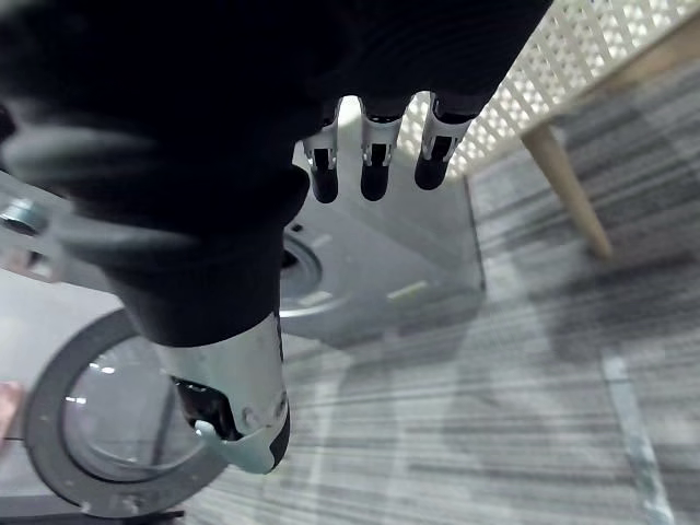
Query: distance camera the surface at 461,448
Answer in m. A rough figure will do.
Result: Its depth is about 0.66 metres.
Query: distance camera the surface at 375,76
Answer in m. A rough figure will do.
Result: Its depth is about 0.07 metres.
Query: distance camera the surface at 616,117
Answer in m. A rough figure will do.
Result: Its depth is about 0.63 metres.
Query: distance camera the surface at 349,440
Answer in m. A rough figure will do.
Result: Its depth is about 0.88 metres.
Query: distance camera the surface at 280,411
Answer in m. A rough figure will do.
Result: Its depth is about 0.10 metres.
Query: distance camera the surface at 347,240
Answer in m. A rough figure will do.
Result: Its depth is about 0.55 metres.
